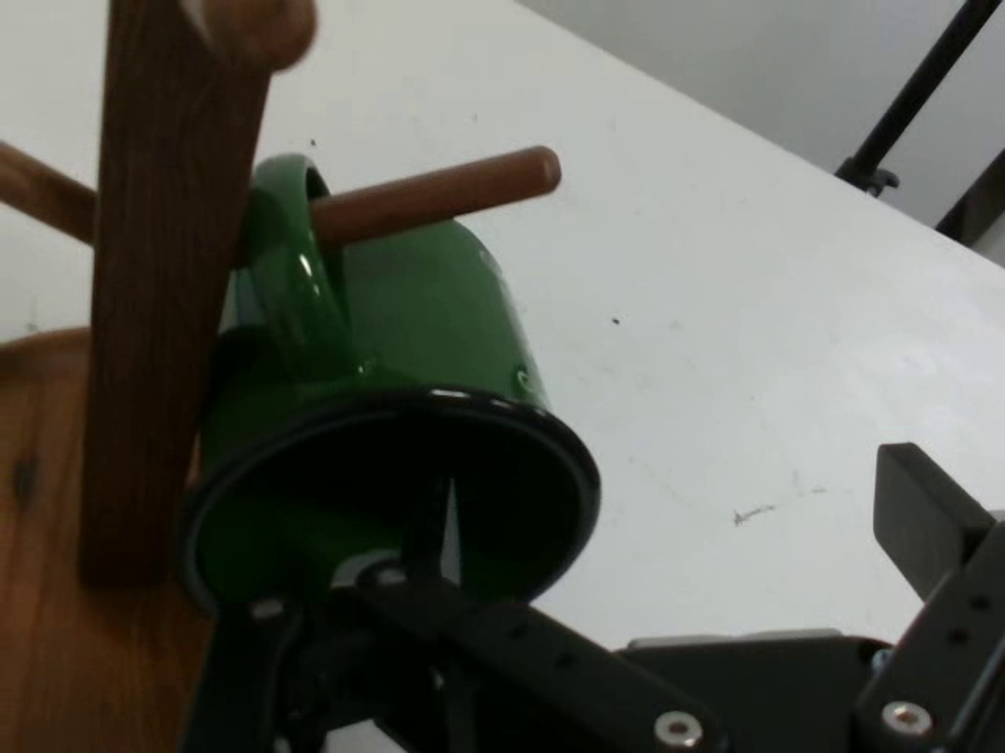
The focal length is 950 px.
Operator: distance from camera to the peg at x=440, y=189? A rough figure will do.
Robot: approximately 18 cm
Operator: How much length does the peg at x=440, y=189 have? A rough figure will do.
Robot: approximately 5 cm
